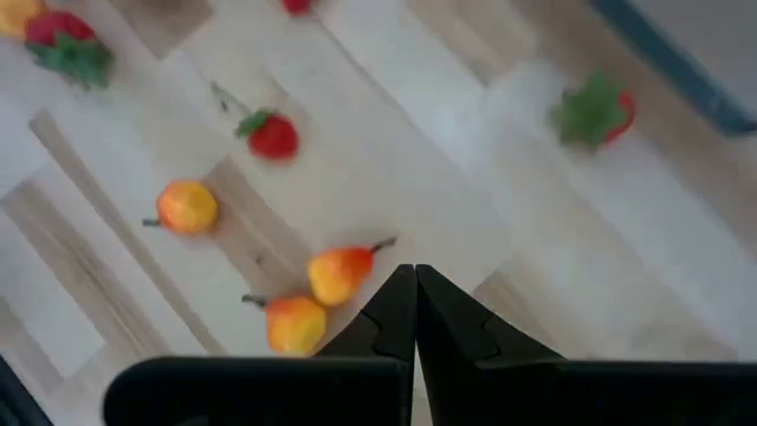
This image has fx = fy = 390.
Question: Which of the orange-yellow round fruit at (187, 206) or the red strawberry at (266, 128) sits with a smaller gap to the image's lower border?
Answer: The orange-yellow round fruit

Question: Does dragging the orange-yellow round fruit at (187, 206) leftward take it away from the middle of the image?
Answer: Yes

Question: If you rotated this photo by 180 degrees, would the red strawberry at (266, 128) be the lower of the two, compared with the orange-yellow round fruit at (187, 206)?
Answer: Yes

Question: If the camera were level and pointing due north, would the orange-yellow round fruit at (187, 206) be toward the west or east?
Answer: West

